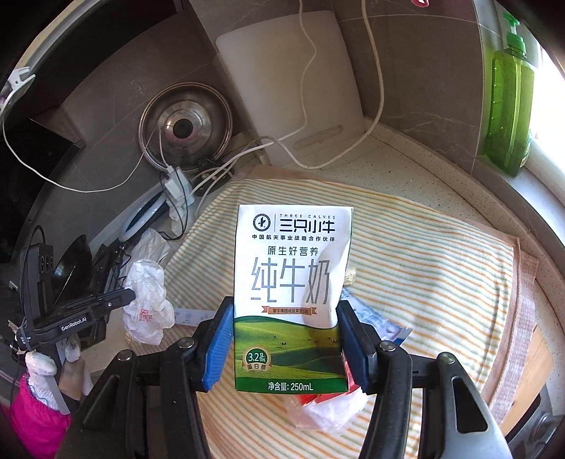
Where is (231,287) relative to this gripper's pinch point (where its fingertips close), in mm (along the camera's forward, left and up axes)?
(187, 80, -28)

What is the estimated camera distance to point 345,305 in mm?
103

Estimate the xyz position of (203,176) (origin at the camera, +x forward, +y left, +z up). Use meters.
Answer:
(0.562, 0.227, 0.192)

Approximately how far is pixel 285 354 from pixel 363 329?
0.038 metres

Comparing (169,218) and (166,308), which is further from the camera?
(169,218)

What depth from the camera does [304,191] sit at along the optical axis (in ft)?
1.268

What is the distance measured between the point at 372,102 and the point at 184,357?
1.810 feet

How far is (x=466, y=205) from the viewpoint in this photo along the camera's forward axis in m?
0.279

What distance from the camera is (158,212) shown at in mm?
494

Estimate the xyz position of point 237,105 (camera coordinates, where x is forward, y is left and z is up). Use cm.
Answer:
(46.7, 12.2, 35.8)

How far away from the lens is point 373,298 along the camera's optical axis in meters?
0.233

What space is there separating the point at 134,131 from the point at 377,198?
0.692 meters

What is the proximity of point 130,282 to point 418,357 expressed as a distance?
0.283 meters

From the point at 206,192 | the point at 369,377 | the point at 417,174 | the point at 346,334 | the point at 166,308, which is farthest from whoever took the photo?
the point at 206,192

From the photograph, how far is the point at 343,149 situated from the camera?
1.537 feet

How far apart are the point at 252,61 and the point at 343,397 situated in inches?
21.01

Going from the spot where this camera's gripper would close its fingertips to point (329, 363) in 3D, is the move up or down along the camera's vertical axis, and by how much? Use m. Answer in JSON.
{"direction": "down", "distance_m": 0.020}

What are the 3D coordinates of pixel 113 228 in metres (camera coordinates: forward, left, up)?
(0.623, 0.633, 0.060)

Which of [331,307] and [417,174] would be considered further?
[417,174]

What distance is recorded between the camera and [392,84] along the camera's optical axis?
303 millimetres

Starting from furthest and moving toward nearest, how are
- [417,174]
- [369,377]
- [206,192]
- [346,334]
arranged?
[206,192]
[417,174]
[346,334]
[369,377]

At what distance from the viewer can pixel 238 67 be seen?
0.313 meters

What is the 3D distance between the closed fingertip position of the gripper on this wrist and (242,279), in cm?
3.8

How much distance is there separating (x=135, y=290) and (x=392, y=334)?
29.1 cm

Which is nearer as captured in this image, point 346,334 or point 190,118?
point 346,334

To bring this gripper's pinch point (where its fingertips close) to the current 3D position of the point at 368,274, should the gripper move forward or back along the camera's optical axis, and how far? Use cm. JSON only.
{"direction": "forward", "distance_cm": 12.8}

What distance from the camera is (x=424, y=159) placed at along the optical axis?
34.4 cm
